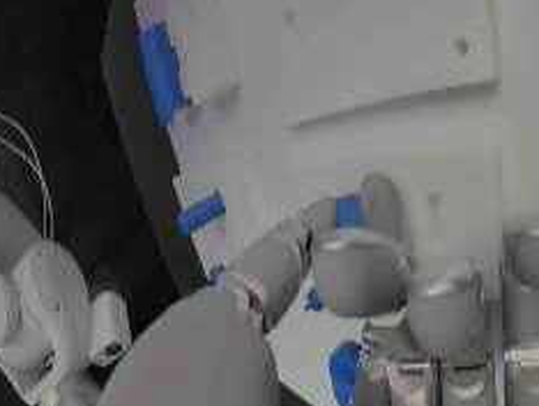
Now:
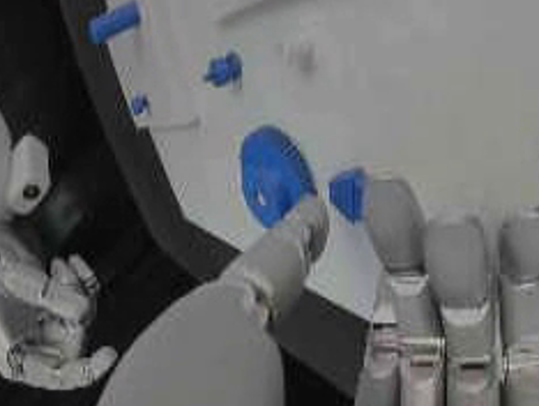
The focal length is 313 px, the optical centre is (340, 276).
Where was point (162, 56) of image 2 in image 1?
[246, 248]
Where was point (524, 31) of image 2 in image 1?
out of view
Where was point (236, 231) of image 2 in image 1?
[308, 393]
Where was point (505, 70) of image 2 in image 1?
out of view
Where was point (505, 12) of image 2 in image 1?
out of view
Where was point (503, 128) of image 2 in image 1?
out of view
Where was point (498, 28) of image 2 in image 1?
out of view
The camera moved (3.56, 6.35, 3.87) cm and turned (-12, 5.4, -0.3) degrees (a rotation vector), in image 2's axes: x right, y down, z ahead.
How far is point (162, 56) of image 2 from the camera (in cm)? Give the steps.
Same point in image 1: (246, 248)
Lens distortion: too large to triangulate
Depth by eye ≈ 19.1 cm
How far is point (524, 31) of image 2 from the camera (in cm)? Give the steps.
Same point in image 1: out of view, so can't triangulate
Depth by eye ≈ 7.5 cm
